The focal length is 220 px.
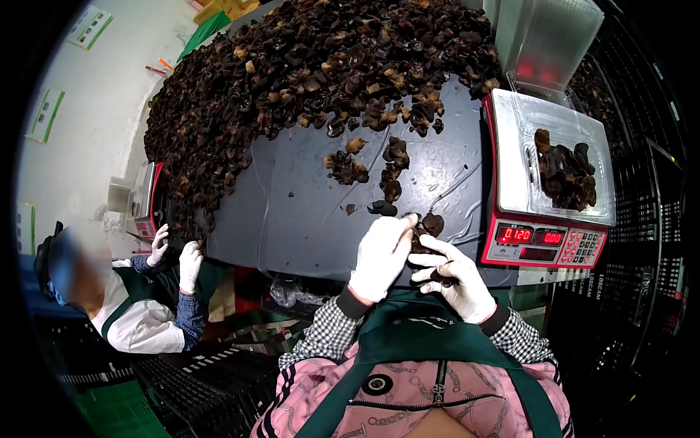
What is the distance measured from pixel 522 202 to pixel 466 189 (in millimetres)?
133

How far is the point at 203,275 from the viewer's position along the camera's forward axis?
705 millimetres

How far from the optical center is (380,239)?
0.34 metres

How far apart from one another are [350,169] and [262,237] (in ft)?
0.87

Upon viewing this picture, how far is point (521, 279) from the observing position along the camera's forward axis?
0.34 metres

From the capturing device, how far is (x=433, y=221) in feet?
1.29

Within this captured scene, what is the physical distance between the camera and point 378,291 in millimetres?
332

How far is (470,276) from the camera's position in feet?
0.96

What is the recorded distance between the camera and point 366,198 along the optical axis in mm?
445

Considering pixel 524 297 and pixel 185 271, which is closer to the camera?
pixel 185 271

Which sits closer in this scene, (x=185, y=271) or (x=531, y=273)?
(x=531, y=273)

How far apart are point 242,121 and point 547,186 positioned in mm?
692

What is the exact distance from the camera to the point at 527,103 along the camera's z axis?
0.27 m

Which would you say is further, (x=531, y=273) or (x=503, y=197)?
(x=531, y=273)

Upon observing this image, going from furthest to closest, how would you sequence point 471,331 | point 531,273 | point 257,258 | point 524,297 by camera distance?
1. point 524,297
2. point 257,258
3. point 531,273
4. point 471,331

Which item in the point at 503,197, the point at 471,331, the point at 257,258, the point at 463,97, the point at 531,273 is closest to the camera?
the point at 471,331

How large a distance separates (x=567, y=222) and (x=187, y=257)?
90.3 centimetres

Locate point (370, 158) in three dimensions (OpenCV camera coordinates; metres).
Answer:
(0.029, -0.117, 0.451)

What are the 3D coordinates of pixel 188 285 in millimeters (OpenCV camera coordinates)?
(-514, 214, 513)

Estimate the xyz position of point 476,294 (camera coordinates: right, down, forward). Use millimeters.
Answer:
(176, 117, 282)

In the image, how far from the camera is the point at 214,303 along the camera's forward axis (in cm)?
78.2

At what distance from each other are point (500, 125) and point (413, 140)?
18.5 cm

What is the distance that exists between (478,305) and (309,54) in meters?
0.64
